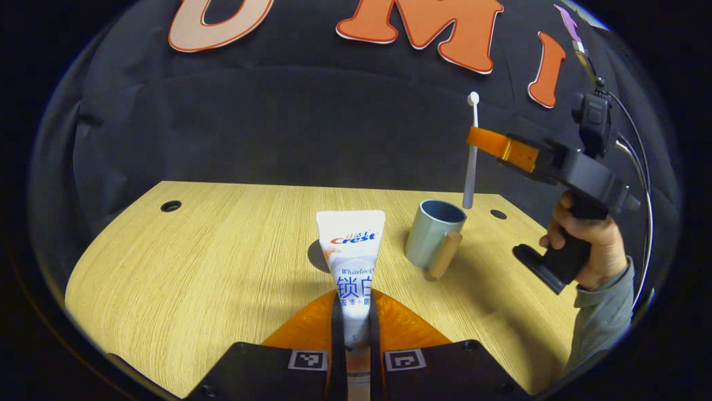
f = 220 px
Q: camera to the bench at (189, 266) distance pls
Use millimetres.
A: Roughly 277mm
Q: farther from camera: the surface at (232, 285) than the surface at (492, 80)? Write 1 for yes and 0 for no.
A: 0
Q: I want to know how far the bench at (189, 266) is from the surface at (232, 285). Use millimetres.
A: Roughly 98mm
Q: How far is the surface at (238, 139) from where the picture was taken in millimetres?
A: Roughly 409mm
